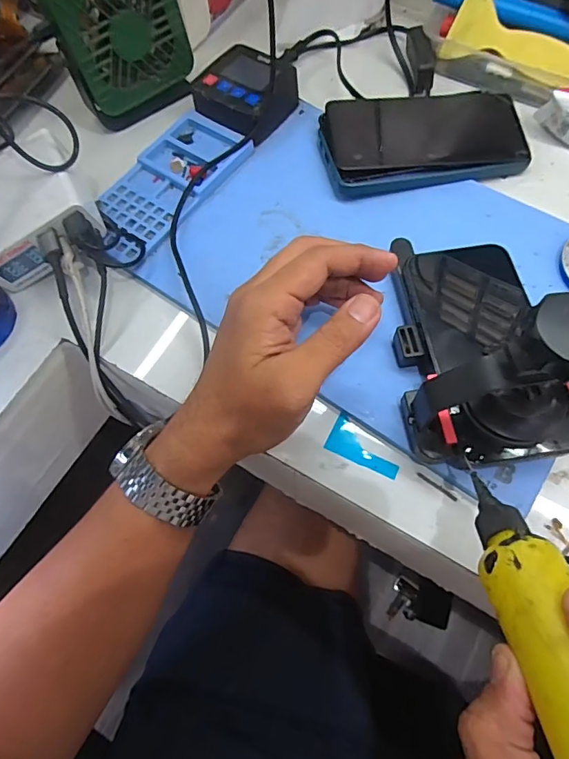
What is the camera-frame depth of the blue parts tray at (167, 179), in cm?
38.1
